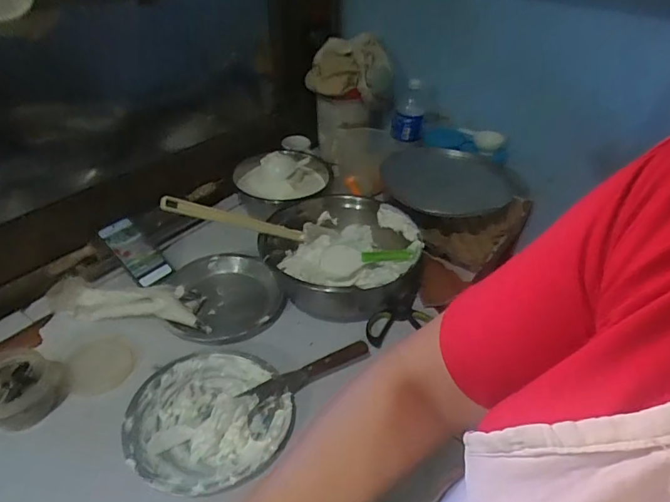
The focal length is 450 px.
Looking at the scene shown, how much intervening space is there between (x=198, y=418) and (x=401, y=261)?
424 mm

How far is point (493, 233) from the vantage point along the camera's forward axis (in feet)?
3.503

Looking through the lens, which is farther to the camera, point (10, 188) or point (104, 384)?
point (10, 188)

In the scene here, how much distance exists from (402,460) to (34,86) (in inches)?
46.96

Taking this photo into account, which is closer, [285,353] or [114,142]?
[285,353]

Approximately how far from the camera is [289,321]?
89.7cm

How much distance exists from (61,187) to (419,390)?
1177 millimetres

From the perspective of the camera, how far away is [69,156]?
1.171 metres

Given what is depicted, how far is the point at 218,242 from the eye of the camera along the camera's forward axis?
45.78 inches

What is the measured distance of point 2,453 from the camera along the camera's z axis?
0.694 meters

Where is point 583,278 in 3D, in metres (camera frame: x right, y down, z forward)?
(0.128, 0.014, 0.233)

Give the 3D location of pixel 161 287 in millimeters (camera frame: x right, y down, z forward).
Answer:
(-343, 73, 900)

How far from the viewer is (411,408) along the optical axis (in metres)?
0.360

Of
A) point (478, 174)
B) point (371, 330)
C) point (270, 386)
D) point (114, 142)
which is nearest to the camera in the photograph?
point (270, 386)

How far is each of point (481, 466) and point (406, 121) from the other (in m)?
1.087

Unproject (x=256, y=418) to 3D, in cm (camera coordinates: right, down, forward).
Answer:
(-12.4, 26.4, 71.5)

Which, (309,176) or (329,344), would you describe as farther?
(309,176)

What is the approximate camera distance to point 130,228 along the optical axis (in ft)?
3.113

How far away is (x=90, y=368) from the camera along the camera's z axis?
79.6 centimetres

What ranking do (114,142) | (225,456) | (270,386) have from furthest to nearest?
(114,142) → (270,386) → (225,456)

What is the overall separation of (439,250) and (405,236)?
0.200m

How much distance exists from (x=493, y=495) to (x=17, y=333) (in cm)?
89.5

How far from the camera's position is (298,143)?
128.5 centimetres
